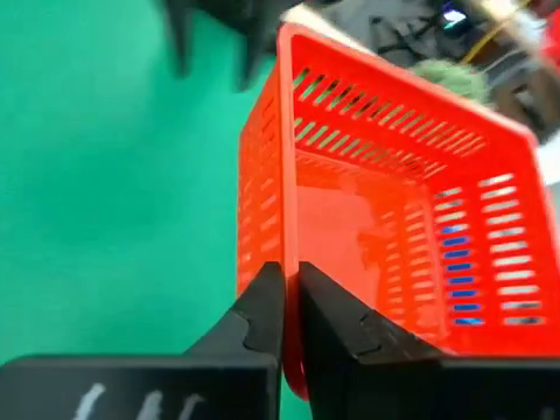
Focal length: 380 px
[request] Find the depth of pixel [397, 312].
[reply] 20.1 cm
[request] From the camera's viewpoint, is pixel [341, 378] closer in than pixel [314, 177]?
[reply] yes
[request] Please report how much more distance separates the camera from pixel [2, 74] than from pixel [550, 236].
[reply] 10.6 cm
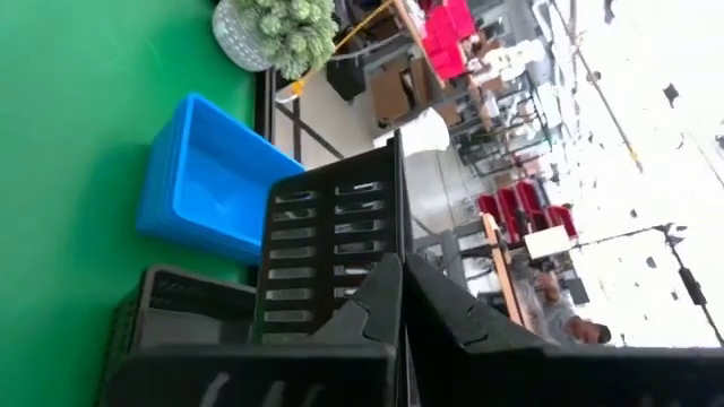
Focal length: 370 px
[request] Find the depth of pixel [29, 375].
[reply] 20.9 cm
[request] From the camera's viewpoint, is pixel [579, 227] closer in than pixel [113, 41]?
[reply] no
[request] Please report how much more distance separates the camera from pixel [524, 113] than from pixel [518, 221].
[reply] 219.2 cm
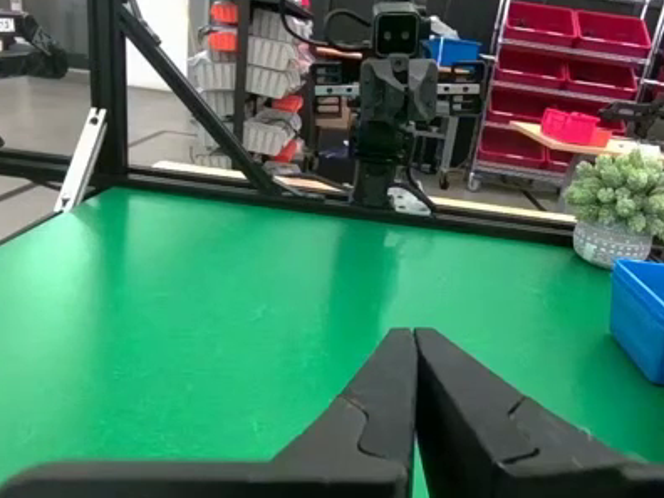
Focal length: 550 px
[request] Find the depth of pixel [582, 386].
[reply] 41.3 cm
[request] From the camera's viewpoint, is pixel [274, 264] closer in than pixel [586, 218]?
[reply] yes
